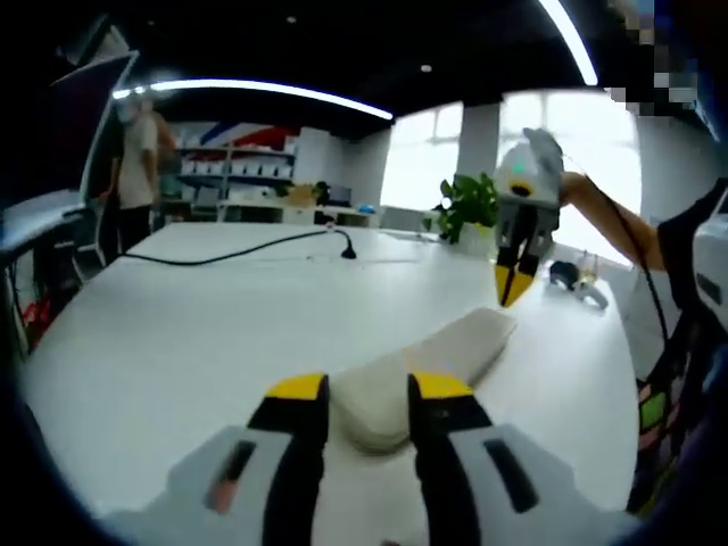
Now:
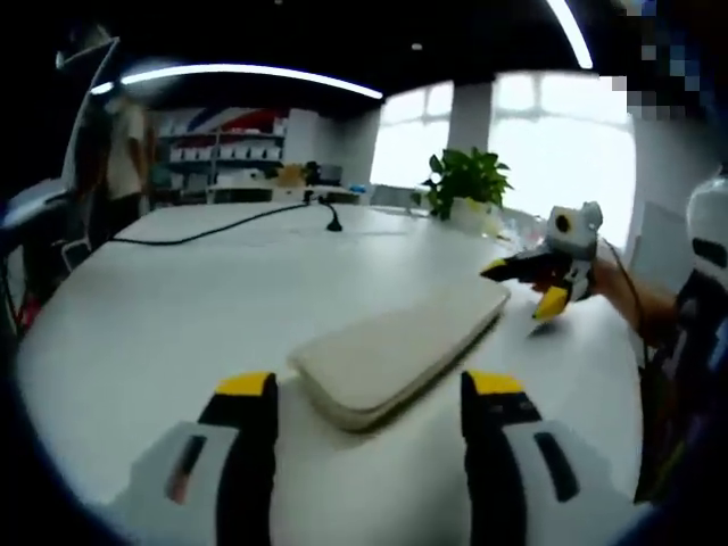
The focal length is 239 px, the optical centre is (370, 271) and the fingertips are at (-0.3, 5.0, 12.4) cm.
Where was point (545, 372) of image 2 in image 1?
[549, 398]
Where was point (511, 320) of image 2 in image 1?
[519, 348]
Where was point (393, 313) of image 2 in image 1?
[411, 348]
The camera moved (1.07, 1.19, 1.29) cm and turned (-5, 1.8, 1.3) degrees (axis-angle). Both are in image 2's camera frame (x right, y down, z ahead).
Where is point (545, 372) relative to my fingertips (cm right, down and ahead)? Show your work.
In image 1: (549, 398)
Lens distortion: too large to triangulate
Depth ≈ 14.5 cm
Right of the camera ≈ 14.6 cm
Down from the camera ≈ 8.5 cm
From the fingertips = (right, down, depth) − fingertips = (14.6, 8.5, 14.5) − (-0.3, 5.0, 12.4) = (14.9, 3.5, 2.1) cm
Between the fingers? no
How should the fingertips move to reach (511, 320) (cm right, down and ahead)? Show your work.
In image 1: (519, 348)
Lens distortion: too large to triangulate
Depth ≈ 22.8 cm
Right of the camera ≈ 15.7 cm
Down from the camera ≈ 5.5 cm
From the fingertips = (right, down, depth) − fingertips = (15.7, 5.5, 22.8) − (-0.3, 5.0, 12.4) = (16.0, 0.5, 10.4) cm
Between the fingers? no
